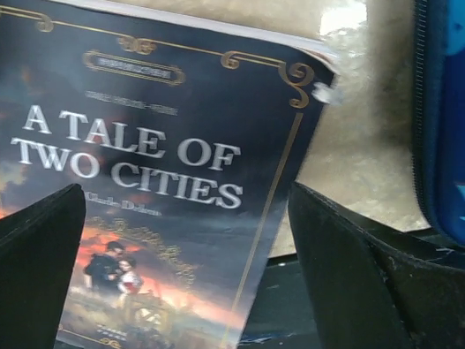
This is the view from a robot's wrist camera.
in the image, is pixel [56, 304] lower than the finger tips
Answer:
Yes
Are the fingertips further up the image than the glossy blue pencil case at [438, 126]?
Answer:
No
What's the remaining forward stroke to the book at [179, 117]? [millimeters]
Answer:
20 mm
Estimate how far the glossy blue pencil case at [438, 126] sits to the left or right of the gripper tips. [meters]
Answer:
Right by 0.089 m
